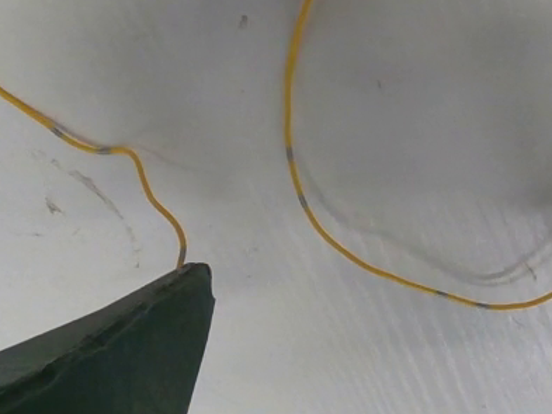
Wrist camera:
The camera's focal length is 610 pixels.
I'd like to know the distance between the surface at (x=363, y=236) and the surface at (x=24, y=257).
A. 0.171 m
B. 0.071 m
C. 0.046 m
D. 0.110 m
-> D
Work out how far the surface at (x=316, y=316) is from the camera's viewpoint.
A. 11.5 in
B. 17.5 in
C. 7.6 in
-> C
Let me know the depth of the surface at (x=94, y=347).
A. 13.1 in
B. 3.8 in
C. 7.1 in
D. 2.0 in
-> B
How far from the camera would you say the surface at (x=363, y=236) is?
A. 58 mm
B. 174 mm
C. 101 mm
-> B
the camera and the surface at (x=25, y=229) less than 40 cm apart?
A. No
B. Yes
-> B
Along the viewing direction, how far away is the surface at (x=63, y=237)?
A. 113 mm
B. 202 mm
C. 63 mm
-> B
